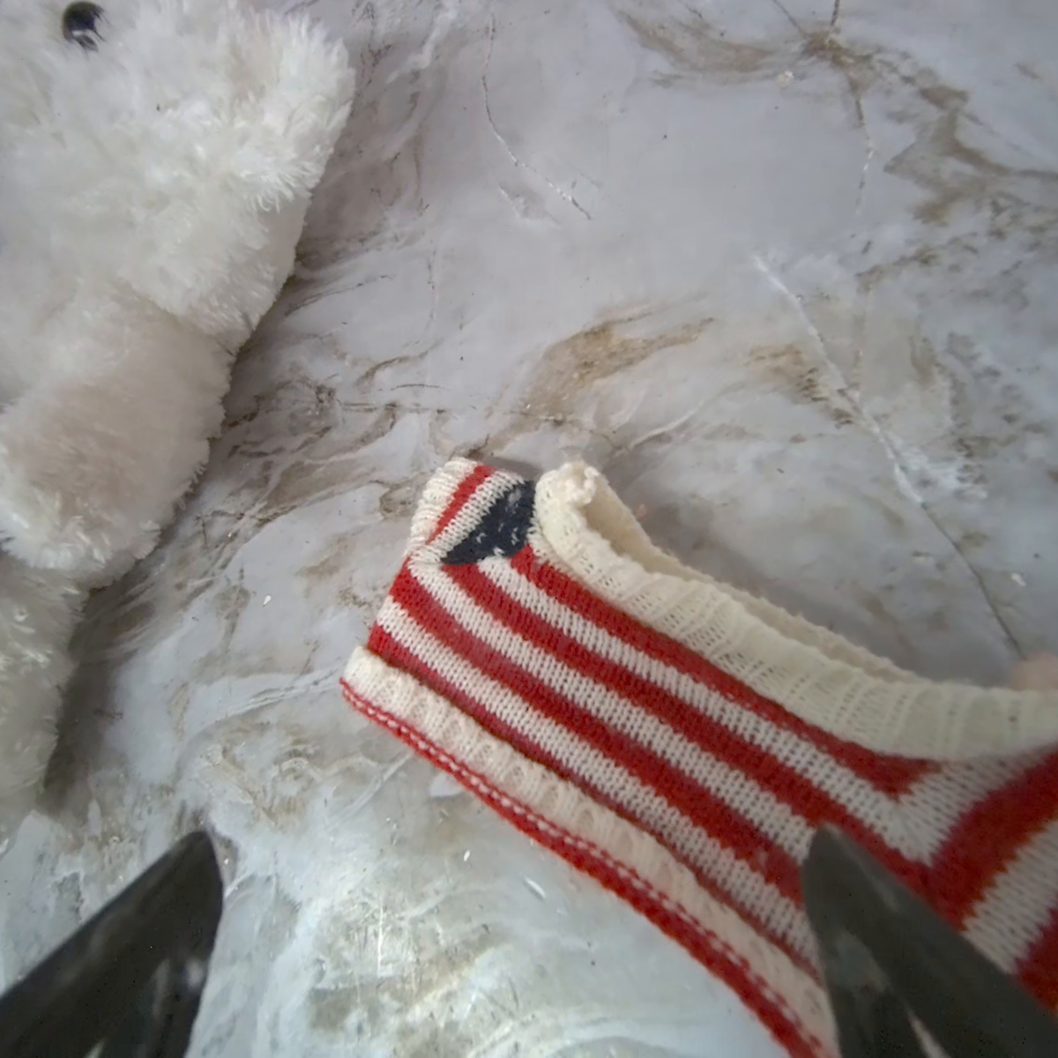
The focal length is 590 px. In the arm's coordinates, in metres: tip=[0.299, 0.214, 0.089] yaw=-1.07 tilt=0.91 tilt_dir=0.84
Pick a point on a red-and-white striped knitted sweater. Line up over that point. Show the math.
Red-and-white striped knitted sweater: at (664, 725)
Spot straight below the gripper: (600, 829)
Offset right in the image ~ 0.016 m
Offset up in the image ~ 0.022 m
Image right, in the arm's axes = (cos(yaw), sin(yaw)) = (cos(-1.07), sin(-1.07)) = (0.480, -0.877)
Image up, in the arm's axes = (-sin(yaw), cos(yaw)) = (0.877, 0.480)
Move = offset right * image right + offset up * image up = 0.016 * (0.480, -0.877) + 0.022 * (0.877, 0.480) = (0.027, -0.003) m
Target = tip + move = (0.299, 0.214) + (0.027, -0.003) = (0.326, 0.211) m
Length of the move = sqrt(0.027**2 + (-0.003)**2) = 0.027 m
Lined up already (within 0.02 m)? 0.027 >= 0.02, so no
